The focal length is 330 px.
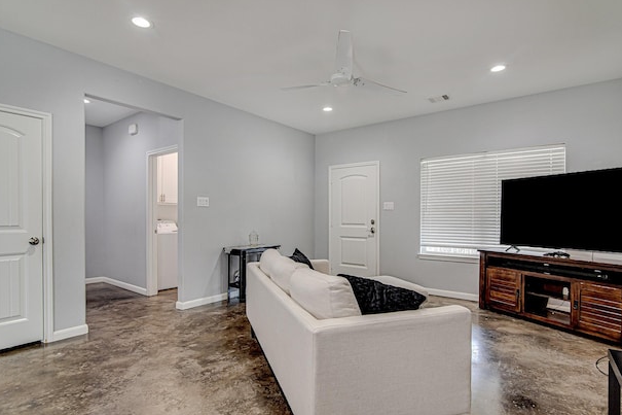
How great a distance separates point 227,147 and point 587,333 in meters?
4.64

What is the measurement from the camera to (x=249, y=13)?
8.20 feet

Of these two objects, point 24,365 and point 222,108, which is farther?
point 222,108

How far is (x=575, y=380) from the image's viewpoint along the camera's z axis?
233 centimetres

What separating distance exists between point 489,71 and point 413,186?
2000mm

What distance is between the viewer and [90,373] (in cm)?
248

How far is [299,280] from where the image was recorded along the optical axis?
1.89 metres

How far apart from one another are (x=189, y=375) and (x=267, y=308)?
0.82 metres

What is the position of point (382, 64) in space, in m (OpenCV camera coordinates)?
(0.73, -1.44, 3.30)

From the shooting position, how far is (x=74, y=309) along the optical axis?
320cm

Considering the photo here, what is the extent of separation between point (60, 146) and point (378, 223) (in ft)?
14.0

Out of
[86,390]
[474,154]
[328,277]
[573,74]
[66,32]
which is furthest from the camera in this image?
[474,154]

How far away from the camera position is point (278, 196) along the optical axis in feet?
18.1

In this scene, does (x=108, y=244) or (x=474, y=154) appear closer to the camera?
(x=474, y=154)

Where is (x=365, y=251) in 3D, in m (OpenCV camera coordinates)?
(0.94, 0.76, 5.61)

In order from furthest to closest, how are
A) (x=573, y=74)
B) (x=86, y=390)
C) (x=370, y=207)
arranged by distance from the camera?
(x=370, y=207) → (x=573, y=74) → (x=86, y=390)

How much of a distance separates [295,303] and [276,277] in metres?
0.53

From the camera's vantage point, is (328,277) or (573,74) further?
(573,74)

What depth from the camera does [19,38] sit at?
2.87 m

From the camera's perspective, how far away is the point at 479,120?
4467 millimetres

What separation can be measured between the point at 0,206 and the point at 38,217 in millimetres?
267

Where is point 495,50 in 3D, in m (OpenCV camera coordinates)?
(1.70, -1.44, 2.99)

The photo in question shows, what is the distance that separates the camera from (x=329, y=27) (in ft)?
8.71
